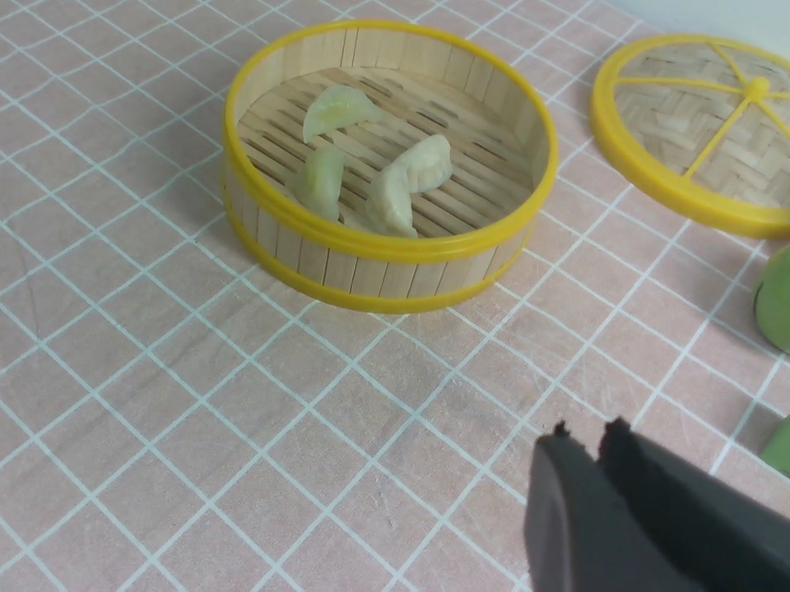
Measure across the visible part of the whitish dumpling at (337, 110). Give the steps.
True span: about 2.8 cm
Edge pixels: (330, 87), (342, 127)
Span in pixels = sqrt((342 - 330)^2 + (127 - 87)^2) = 42 px
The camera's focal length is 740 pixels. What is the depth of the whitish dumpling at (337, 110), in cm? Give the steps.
Distance from the camera = focal length * true span / span in pixels = 740 * 2.8 / 42 = 49.3 cm
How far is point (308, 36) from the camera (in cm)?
52.0
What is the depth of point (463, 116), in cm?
54.6
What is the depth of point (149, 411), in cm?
42.4
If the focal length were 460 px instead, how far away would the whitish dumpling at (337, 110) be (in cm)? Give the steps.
Distance from the camera = focal length * true span / span in pixels = 460 * 2.8 / 42 = 30.7 cm
